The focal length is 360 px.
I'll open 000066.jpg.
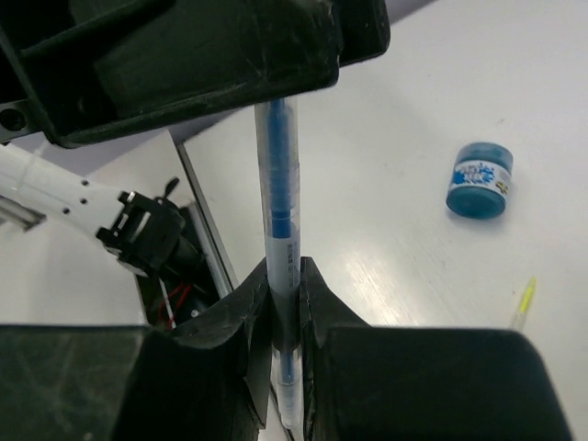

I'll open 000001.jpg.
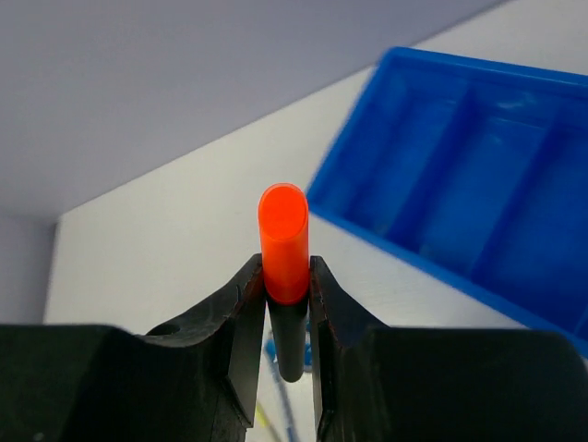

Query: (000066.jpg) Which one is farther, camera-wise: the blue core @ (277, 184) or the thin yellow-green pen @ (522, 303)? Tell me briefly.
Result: The thin yellow-green pen sits farther back.
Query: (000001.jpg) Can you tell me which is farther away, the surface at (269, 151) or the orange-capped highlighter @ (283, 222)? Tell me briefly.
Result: The surface at (269, 151), by depth.
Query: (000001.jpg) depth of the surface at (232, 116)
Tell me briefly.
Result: The depth is 55.7 centimetres.
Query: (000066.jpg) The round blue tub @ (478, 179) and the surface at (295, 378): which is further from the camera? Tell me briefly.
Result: The round blue tub @ (478, 179).
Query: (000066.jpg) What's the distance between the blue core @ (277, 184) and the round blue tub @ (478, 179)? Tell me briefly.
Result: Somewhere around 36.9 centimetres.
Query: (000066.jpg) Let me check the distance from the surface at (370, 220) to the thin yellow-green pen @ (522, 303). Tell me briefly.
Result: I get 19.6 centimetres.
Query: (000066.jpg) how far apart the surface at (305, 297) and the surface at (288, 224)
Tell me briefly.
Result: I'd say 2.0 centimetres.
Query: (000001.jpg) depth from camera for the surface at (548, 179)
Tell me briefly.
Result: Looks like 34.0 centimetres.
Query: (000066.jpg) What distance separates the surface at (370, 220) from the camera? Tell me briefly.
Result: Maybe 48.2 centimetres.
